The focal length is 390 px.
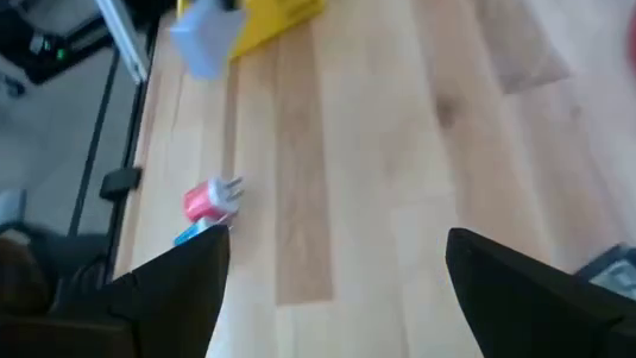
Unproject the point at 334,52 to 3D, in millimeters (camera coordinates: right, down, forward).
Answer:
(15, -113, 345)

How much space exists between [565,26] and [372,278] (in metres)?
0.21

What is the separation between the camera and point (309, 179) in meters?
0.30

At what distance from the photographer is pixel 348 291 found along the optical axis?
255mm

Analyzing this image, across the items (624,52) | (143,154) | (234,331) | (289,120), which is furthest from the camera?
(143,154)

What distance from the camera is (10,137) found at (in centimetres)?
258.1

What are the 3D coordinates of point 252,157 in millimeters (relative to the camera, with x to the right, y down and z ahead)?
(-58, -19, 341)

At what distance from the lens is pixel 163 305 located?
0.07 meters

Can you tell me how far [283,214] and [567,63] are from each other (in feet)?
0.71

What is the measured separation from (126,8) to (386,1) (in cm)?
35.4

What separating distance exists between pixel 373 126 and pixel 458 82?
67mm

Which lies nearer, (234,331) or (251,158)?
(234,331)

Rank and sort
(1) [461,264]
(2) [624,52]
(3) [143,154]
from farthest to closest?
(3) [143,154] > (2) [624,52] > (1) [461,264]

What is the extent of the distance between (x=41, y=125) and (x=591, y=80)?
295.7 centimetres

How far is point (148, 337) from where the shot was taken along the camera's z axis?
62 mm

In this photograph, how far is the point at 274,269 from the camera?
287 mm

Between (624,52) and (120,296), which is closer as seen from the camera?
(120,296)

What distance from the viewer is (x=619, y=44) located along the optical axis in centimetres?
23.8

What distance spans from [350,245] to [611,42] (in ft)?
0.68

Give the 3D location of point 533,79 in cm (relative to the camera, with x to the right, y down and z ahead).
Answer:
(13.9, -6.5, 25.4)

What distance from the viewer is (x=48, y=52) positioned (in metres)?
0.59

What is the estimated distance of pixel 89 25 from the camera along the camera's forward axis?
0.57 metres

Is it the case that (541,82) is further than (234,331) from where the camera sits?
No
